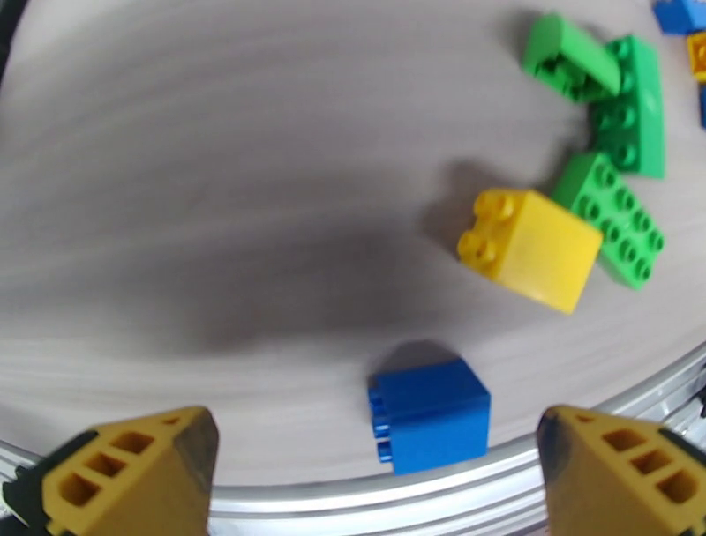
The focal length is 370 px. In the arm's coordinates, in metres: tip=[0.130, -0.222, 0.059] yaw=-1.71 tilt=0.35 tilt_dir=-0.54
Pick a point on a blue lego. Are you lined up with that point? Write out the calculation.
Blue lego: pixel (430, 410)
Spot straight below the gripper: (353, 353)
Error right in the picture ≈ 0.024 m
Error up in the picture ≈ -0.012 m
Picture right, in the arm's axes = (cos(yaw), sin(yaw)) = (cos(-1.71), sin(-1.71)) = (-0.139, -0.990)
Picture up, in the arm's axes = (-sin(yaw), cos(yaw)) = (0.990, -0.139)
Move = error right · picture right + error up · picture up = 0.024 · (-0.139, -0.990) + (-0.012) · (0.990, -0.139) = (-0.015, -0.022) m
Goal = tip + move = (0.130, -0.222) + (-0.015, -0.022) = (0.115, -0.244) m
Length of the move = √((-0.015)² + (-0.022)²) = 0.027 m
Lined up (within 0.02 m)? 0.027 ≥ 0.02, so no
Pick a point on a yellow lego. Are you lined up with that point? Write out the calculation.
Yellow lego: pixel (528, 244)
Spot straight below the gripper: (353, 353)
Error right in the picture ≈ 0.052 m
Error up in the picture ≈ 0.048 m
Picture right, in the arm's axes = (cos(yaw), sin(yaw)) = (cos(-1.71), sin(-1.71)) = (-0.139, -0.990)
Picture up, in the arm's axes = (-sin(yaw), cos(yaw)) = (0.990, -0.139)
Move = error right · picture right + error up · picture up = 0.052 · (-0.139, -0.990) + 0.048 · (0.990, -0.139) = (0.040, -0.058) m
Goal = tip + move = (0.130, -0.222) + (0.040, -0.058) = (0.170, -0.280) m
Length of the move = √(0.040² + (-0.058)²) = 0.070 m
Lined up (within 0.02 m)? 0.070 ≥ 0.02, so no
